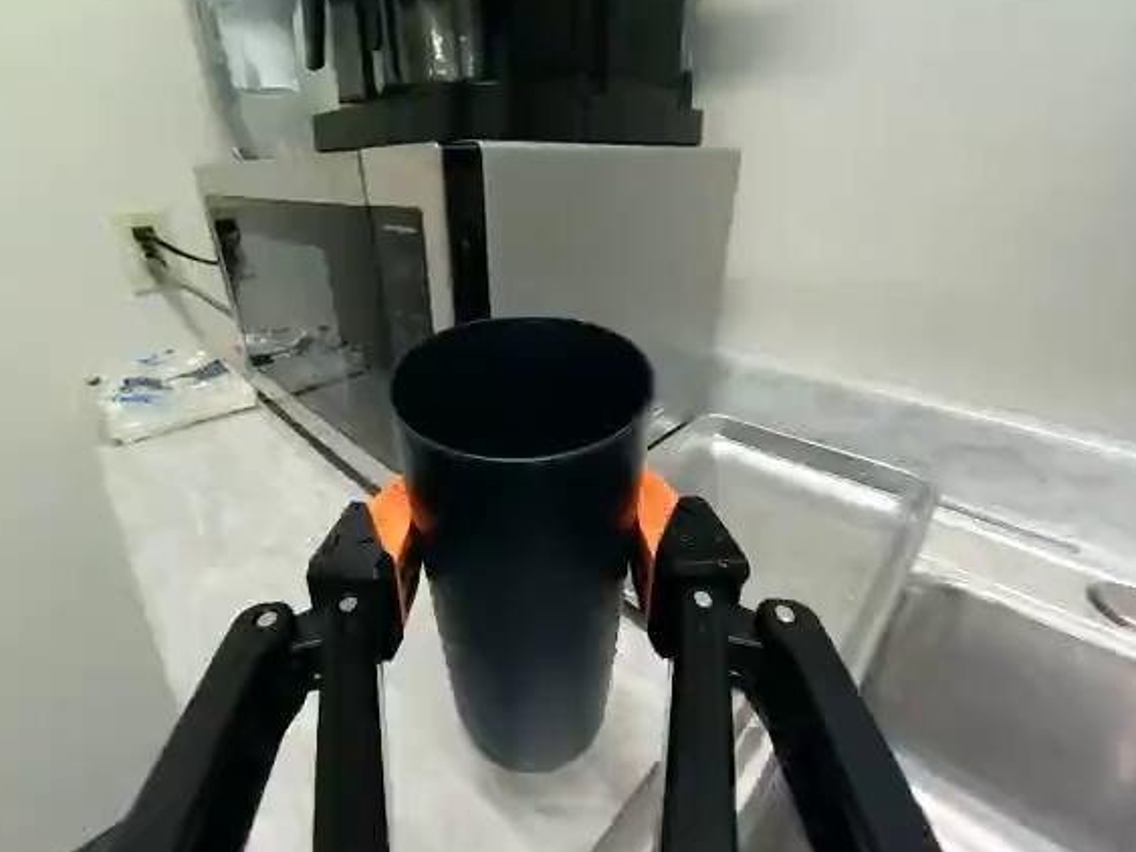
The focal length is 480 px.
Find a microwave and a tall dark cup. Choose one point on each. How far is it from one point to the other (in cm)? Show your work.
Microwave: pixel (356, 253), depth ≈ 34.7 cm
Tall dark cup: pixel (523, 412), depth ≈ 17.7 cm
Gap in the image plane ≈ 16.3 cm
Depth gap = 34.7 − 17.7 = 17.0 cm
Straight-line distance = √(gap in the image plane² + depth gap²) = √(16.3² + 17.0²) = 23.6 cm
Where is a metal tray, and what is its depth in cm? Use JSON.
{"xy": [828, 523], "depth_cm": 44.3}
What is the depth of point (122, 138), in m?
0.620
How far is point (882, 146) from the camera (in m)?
0.447
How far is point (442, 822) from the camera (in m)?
0.247
